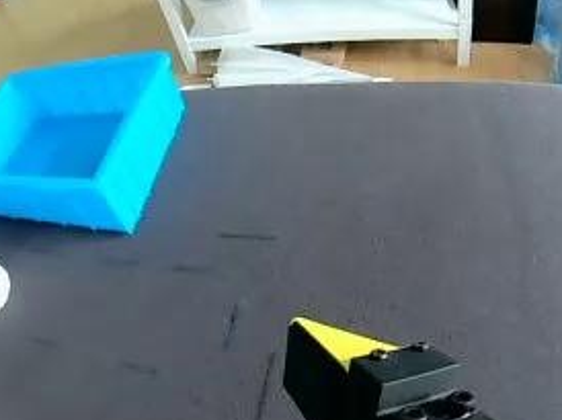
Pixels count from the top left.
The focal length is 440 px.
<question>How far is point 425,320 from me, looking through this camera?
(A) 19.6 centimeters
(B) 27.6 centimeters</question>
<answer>B</answer>
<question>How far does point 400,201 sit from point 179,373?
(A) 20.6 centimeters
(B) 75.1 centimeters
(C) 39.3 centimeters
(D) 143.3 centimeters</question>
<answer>A</answer>
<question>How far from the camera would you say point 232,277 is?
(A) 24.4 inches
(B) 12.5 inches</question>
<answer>B</answer>
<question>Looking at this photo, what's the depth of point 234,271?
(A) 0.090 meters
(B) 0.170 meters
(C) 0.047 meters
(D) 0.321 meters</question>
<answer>D</answer>
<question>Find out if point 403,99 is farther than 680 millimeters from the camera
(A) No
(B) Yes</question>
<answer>A</answer>
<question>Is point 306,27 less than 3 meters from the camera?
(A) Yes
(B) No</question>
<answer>A</answer>
